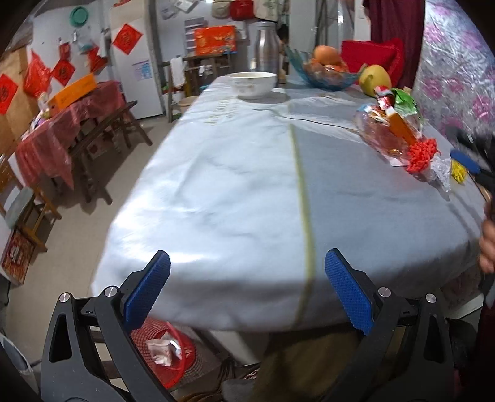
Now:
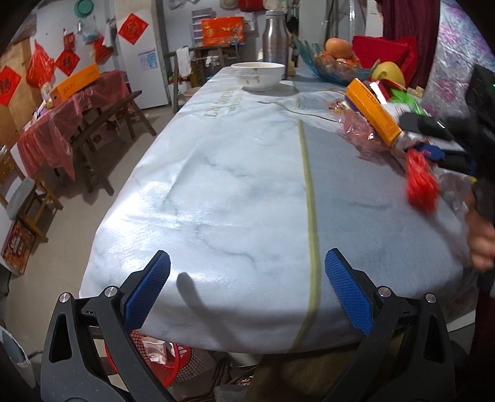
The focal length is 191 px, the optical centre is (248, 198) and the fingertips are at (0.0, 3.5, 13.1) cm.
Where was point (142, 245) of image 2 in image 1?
[156, 234]
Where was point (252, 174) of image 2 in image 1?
[252, 171]
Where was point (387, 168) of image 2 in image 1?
[372, 163]
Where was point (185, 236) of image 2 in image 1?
[194, 223]
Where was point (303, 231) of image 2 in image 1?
[297, 214]
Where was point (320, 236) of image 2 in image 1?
[313, 219]
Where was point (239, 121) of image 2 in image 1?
[237, 126]
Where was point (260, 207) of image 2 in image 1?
[260, 197]
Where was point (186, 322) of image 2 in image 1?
[198, 301]
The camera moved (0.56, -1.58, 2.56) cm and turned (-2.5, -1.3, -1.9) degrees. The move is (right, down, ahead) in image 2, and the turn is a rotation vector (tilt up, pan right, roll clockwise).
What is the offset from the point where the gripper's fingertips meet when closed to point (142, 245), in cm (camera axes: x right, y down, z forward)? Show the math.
Same point in image 1: (156, 234)
Lens distortion: too large to triangulate
Estimated depth: about 13.0 cm
Right of the camera: about -8.4 cm
Down from the camera: about 3.7 cm
Offset = (right, down, depth) - fingertips = (-8.4, 3.7, 13.0) - (0.0, 3.5, 13.1) = (-8.4, 0.2, -0.1) cm
Between the fingers? no
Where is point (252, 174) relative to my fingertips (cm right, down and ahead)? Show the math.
Same point in image 1: (252, 171)
Lens distortion: small
Corrected for the turn = (252, 171) rotated by (2.5, 1.3, 1.9) degrees = (257, 163)
Disparity in y = 163 - 174 = -11 px
Pixels from centre = 163 - 198 = -35 px
Depth = (focal length * move down - pixels from centre * move ahead) / disparity = (191 * (-1.58) - (-35) * 2.56) / (-11) = (-301.78 - (-89.6)) / (-11) = -212.18 / (-11) = 19.3 cm
Right of the camera = (x - centre x) * depth / focal length = (252 - 248) * 19.3 / 191 = 0.4 cm
Down from the camera = (y - centre y) * depth / focal length = (174 - 198) * 19.3 / 191 = -2.4 cm
Offset = (right, down, depth) - fingertips = (0.4, -2.4, 19.3) - (0.0, 3.5, 13.1) = (0.4, -5.9, 6.2) cm
Between the fingers? no
